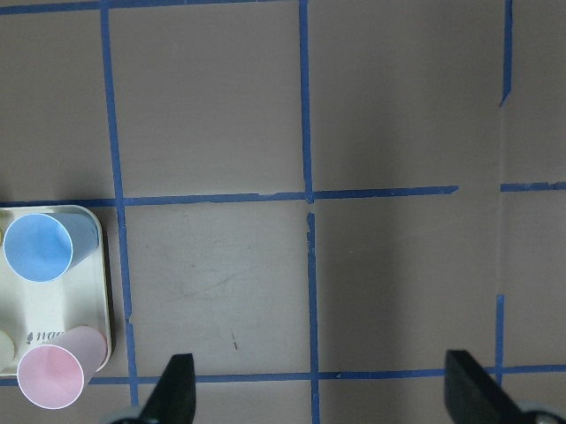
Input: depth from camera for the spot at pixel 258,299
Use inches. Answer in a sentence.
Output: The distance between the lens and the spot at pixel 258,299 is 20.8 inches.
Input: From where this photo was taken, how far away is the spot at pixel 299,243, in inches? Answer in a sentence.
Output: The spot at pixel 299,243 lies at roughly 20.4 inches from the camera.
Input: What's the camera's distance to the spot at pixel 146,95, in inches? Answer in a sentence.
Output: The photo places the spot at pixel 146,95 at a depth of 19.7 inches.
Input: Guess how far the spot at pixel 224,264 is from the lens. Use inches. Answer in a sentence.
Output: The photo places the spot at pixel 224,264 at a depth of 20.6 inches.
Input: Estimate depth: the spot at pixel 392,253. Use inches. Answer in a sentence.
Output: Looking through the camera, the spot at pixel 392,253 is about 20.4 inches away.
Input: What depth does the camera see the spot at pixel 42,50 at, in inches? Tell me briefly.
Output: The depth of the spot at pixel 42,50 is 19.5 inches.
